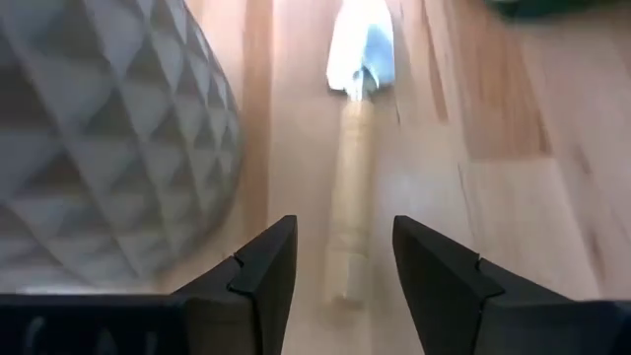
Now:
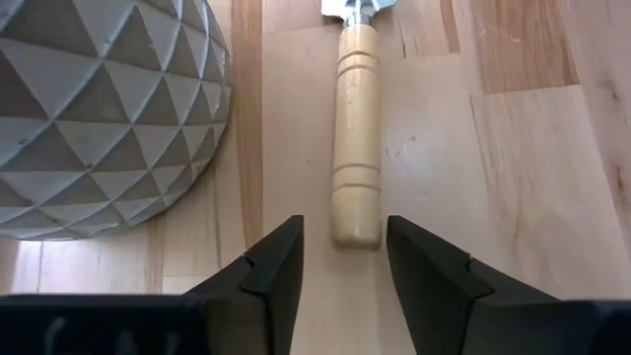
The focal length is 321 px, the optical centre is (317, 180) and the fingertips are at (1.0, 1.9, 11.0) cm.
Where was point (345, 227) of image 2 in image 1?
[335, 287]
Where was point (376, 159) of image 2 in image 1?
[367, 221]
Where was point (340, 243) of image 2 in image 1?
[333, 302]
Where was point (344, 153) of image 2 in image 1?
[340, 212]
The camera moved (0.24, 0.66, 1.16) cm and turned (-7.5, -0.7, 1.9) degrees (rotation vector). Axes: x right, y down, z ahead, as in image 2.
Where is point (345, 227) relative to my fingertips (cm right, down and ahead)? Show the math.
In image 1: (335, 287)
Lens distortion: small, but the parallax is too slight for a reliable depth
Depth by eye ≈ 11.0 cm
Right of the camera = (x − centre x) × depth / focal length = (345 − 317) × 11.0 / 321 = 1.0 cm
Down from the camera = (y − centre y) × depth / focal length = (227 − 180) × 11.0 / 321 = 1.6 cm
Offset = (right, down, depth) − fingertips = (1.0, 1.6, 11.0) − (1.0, 1.9, 11.0) = (0.0, -0.3, 0.0) cm
If I closed now, would that point be between the fingertips? yes
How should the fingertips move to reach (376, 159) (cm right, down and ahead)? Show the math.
In image 1: (367, 221)
Lens distortion: small
Without the rotation = (367, 221) rotated by (7.5, 0.7, -1.9) degrees = (371, 177)
Shift in y = 177 − 159 = 18 px
Pixels from centre = 177 − 180 = -3 px
Depth = (focal length × move down − pixels from centre × move ahead) / shift = (321 × 0.66 − (-3) × 1.16) / 18 = (211.86 − (-3.48)) / 18 = 215.34 / 18 = 12.0 cm
Right of the camera = (x − centre x) × depth / focal length = (376 − 317) × 12.0 / 321 = 2.2 cm
Down from the camera = (y − centre y) × depth / focal length = (159 − 180) × 12.0 / 321 = -0.8 cm
Offset = (right, down, depth) − fingertips = (2.2, -0.8, 12.0) − (1.0, 1.9, 11.0) = (1.2, -2.7, 1.0) cm
If I closed now, would that point be between the fingertips? no
